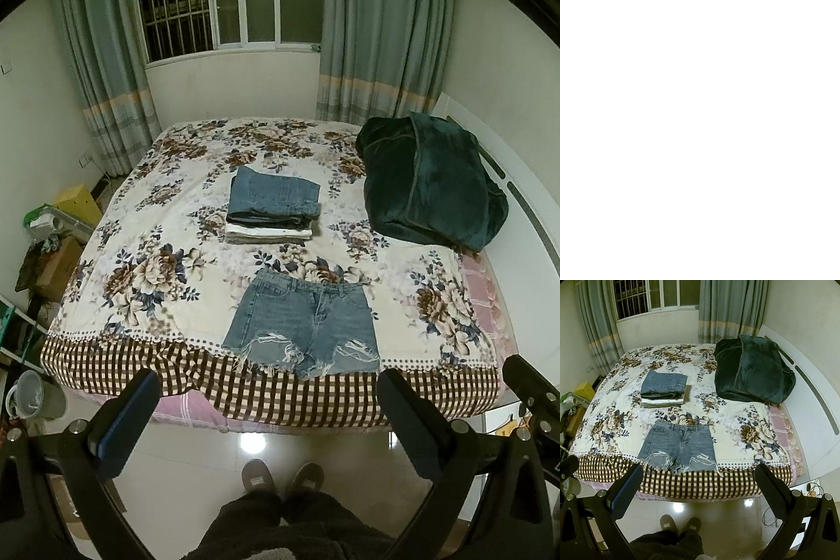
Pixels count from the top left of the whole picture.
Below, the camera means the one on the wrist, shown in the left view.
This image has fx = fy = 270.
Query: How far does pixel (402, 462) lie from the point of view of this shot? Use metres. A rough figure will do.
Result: It's 0.93 metres away.
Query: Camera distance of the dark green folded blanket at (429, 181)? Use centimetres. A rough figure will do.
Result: Approximately 89 centimetres.
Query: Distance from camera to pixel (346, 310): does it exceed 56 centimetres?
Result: yes
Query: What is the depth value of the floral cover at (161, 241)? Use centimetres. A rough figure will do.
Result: About 95 centimetres.
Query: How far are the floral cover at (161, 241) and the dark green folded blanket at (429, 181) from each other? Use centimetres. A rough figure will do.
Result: They're about 109 centimetres apart.
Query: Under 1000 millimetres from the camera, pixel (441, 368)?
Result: yes
